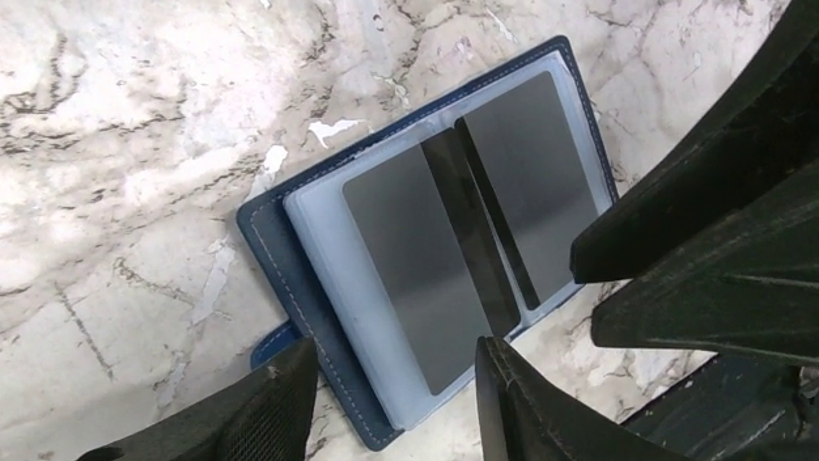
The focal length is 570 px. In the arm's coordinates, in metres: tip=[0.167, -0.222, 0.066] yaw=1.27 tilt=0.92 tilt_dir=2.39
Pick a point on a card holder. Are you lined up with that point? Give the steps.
Card holder: at (266, 225)
Spot straight below the gripper: (322, 321)
Error right in the picture ~ -0.019 m
Error up in the picture ~ 0.033 m
Picture right, in the arm's axes = (cos(yaw), sin(yaw)) = (cos(1.27), sin(1.27)) = (0.296, 0.955)
Picture up, in the arm's axes = (-sin(yaw), cos(yaw)) = (-0.955, 0.296)
Move = error right * picture right + error up * picture up = -0.019 * (0.296, 0.955) + 0.033 * (-0.955, 0.296) = (-0.037, -0.008) m
Target = tip + move = (0.167, -0.222) + (-0.037, -0.008) = (0.130, -0.230) m
Distance to move = sqrt((-0.037)**2 + (-0.008)**2) = 0.038 m
Lined up (within 0.02 m)? 0.038 >= 0.02, so no
